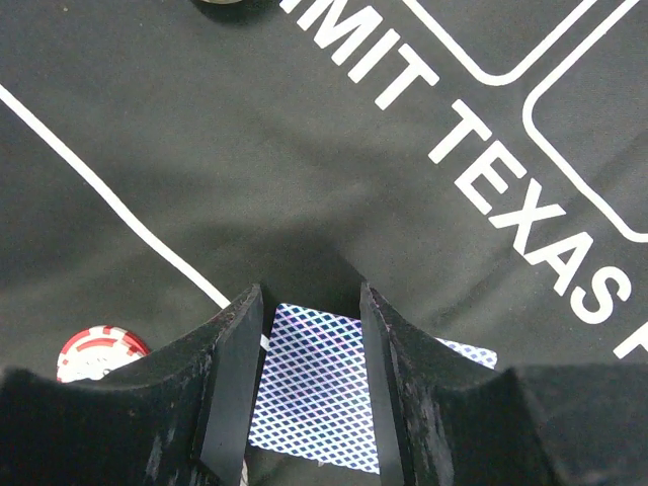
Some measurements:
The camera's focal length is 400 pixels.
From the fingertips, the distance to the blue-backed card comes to 4 cm.
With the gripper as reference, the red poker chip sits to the left.
